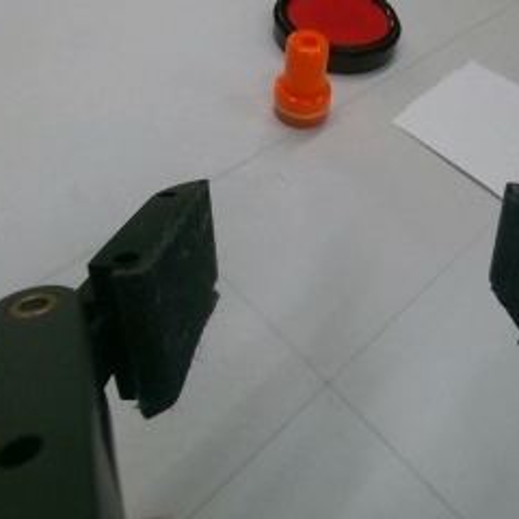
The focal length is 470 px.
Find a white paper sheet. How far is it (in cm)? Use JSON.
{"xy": [507, 135], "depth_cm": 23.3}
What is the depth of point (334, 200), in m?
0.20
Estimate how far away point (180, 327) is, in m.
0.09
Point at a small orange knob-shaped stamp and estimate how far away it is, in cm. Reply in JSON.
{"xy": [303, 85], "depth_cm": 20.1}
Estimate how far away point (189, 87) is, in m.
0.22
